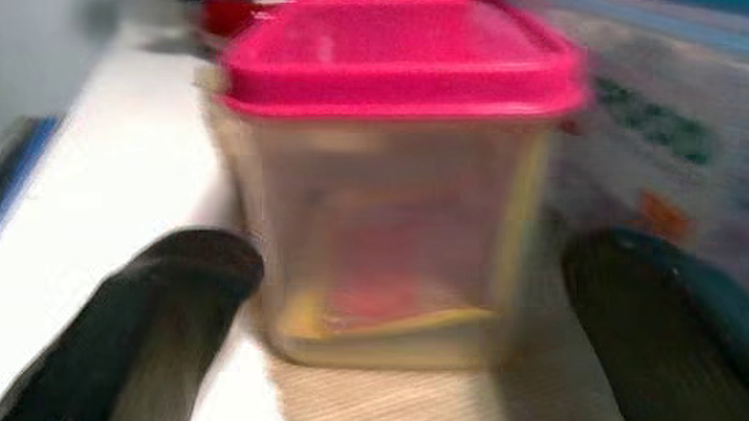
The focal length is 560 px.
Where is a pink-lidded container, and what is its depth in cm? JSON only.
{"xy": [392, 113], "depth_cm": 9.0}
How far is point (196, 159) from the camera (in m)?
0.233
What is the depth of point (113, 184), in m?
0.216
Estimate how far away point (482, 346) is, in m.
0.121
